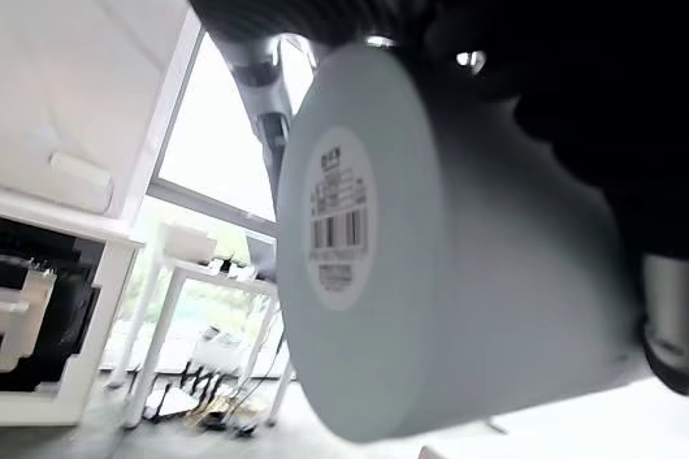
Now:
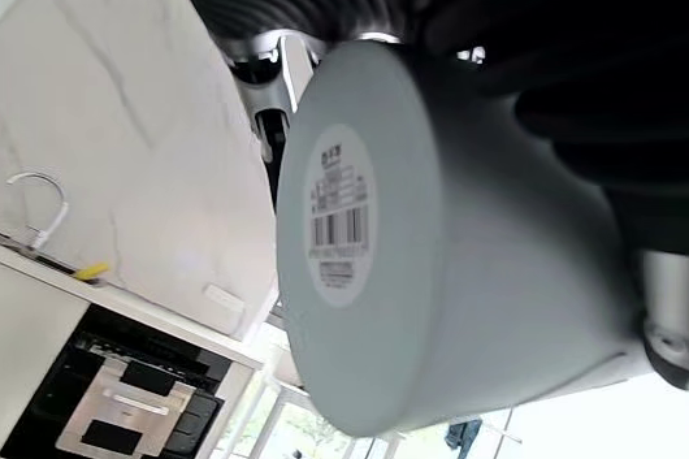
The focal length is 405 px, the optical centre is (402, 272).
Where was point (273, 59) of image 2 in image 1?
on the gripper
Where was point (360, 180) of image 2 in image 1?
moved
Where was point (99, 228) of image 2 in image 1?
out of view
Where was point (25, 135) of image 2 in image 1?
out of view
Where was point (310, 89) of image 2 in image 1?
on the gripper
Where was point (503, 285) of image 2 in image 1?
moved
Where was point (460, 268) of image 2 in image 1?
moved
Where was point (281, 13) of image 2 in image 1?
on the gripper
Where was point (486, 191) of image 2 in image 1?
moved
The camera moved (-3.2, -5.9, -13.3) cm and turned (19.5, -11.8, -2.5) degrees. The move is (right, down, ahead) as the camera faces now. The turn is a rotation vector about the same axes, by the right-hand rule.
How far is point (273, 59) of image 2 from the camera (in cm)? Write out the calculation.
In image 1: it moves with the camera, so can't triangulate
Depth ≈ 8.7 cm
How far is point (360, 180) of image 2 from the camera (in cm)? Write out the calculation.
In image 1: it moved, so can't triangulate
Depth ≈ 7.5 cm
